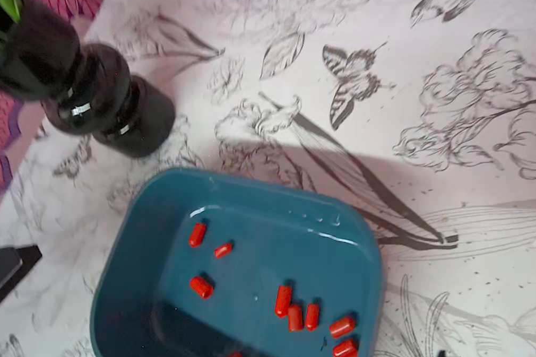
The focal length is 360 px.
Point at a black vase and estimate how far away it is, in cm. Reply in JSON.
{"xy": [25, 57], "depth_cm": 31.0}
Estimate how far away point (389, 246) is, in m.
0.287
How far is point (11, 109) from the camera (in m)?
0.619
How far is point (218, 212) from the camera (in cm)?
36.6
